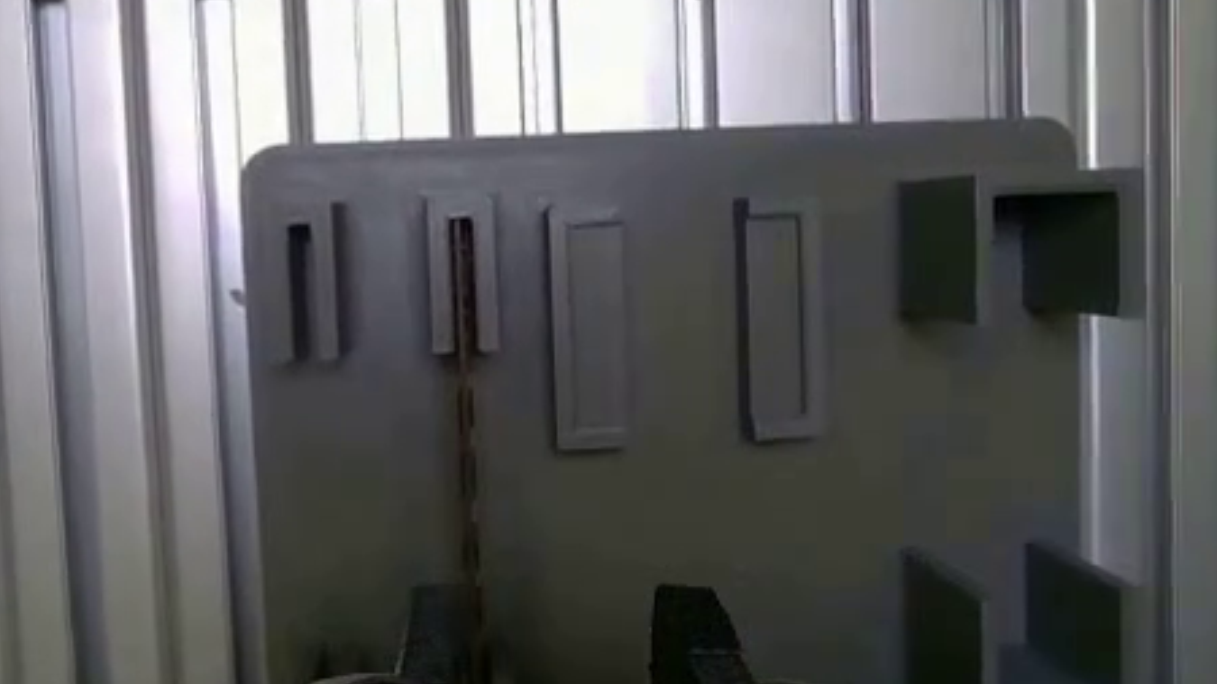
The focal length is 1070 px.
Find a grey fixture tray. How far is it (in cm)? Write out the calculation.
Pixel: (780, 352)
Opposite edges: (262, 530), (1078, 500)
Size in the image = sqrt((1078 - 262)^2 + (530 - 500)^2) = 817 px
Real size: about 20.6 cm
Distance from the camera = focal length * real size / size in the image = 1070 * 20.6 / 817 = 27.0 cm
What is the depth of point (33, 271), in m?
0.262
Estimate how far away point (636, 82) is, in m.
0.265
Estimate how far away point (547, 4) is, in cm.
26.5
